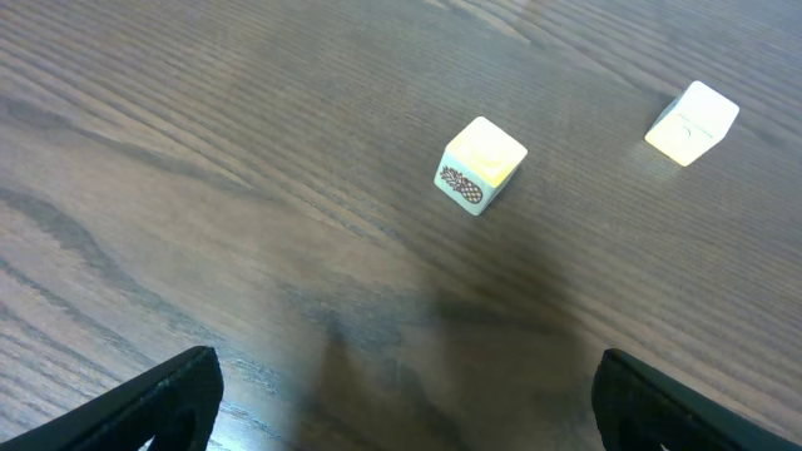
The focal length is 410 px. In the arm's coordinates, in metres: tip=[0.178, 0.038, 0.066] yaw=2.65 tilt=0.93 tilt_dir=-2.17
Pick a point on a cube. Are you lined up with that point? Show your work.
Cube: at (483, 157)
Going straight down, the gripper lands at: (374, 395)
Gap right in the image: about 0.042 m
Gap up in the image: about 0.097 m
Image right, in the arm's axes = (cos(yaw), sin(yaw)) = (cos(2.65), sin(2.65)) = (-0.882, 0.472)
Image up, in the arm's axes = (-sin(yaw), cos(yaw)) = (-0.472, -0.882)
Move = gap right * image right + gap up * image up = 0.042 * (-0.882, 0.472) + 0.097 * (-0.472, -0.882) = (-0.083, -0.066) m
Goal = tip + move = (0.178, 0.038) + (-0.083, -0.066) = (0.095, -0.028) m
Length of the move = sqrt((-0.083)^2 + (-0.066)^2) = 0.106 m
Lined up (within 0.02 m)? 0.106 >= 0.02, so no
